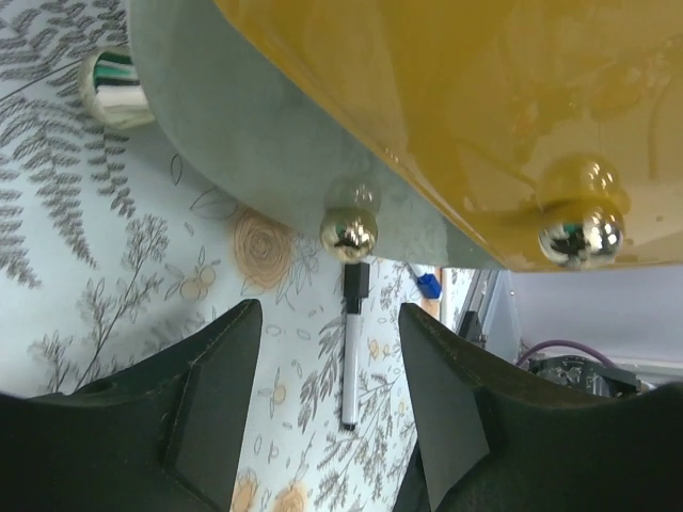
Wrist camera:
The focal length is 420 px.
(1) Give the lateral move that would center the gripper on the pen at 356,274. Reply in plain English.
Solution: 0.016 metres to the right to line up with the pen at 356,274.
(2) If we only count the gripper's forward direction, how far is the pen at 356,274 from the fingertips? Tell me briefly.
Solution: About 0.080 metres along the axis.
